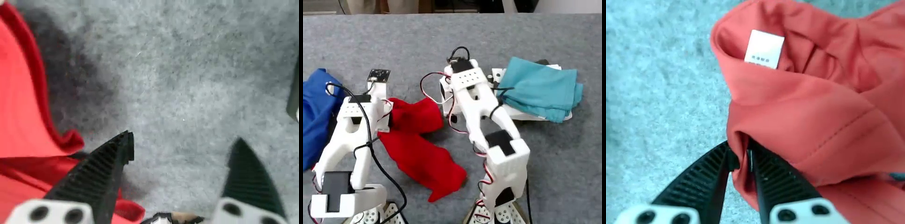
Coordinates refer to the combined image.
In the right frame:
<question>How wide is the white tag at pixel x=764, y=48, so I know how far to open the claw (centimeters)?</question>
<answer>1.7 centimeters.</answer>
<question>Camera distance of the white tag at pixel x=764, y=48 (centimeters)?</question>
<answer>10.5 centimeters.</answer>
